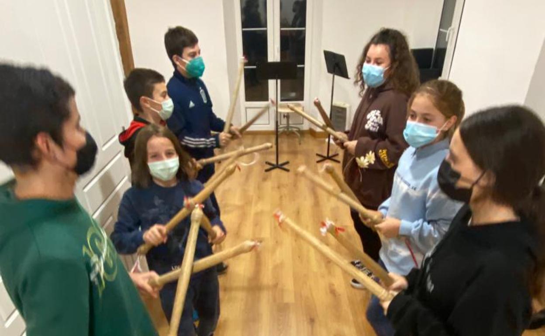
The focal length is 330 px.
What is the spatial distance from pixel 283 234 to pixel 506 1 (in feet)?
7.28

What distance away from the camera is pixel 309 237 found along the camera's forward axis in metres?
1.34

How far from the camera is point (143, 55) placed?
4086mm

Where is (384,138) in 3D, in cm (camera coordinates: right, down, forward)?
(62, -16, 179)

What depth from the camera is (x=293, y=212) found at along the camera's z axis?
3.15 meters

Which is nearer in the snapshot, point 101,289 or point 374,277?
point 101,289

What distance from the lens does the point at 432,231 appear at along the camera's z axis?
130 centimetres

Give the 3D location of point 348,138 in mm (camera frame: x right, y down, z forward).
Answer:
(486, -188, 2080)

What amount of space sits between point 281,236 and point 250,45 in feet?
10.1

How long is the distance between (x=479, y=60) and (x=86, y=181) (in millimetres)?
2457

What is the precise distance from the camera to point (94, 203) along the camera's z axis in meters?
1.56

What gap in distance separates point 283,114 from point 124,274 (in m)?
4.13

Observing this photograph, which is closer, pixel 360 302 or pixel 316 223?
pixel 360 302

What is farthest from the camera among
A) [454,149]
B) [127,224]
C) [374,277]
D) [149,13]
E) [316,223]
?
[149,13]

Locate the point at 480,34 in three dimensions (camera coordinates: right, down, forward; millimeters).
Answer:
(1377, -886, 2156)

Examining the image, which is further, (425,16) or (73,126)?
(425,16)

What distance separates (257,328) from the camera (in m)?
2.00

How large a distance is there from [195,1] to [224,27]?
17.4 inches

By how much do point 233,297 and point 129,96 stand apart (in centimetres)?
144

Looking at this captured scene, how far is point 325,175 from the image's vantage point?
3729mm

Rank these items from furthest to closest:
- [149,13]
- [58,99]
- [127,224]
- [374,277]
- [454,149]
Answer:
[149,13]
[374,277]
[127,224]
[454,149]
[58,99]

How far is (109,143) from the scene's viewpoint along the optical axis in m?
1.72

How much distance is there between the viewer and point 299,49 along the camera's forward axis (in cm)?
473
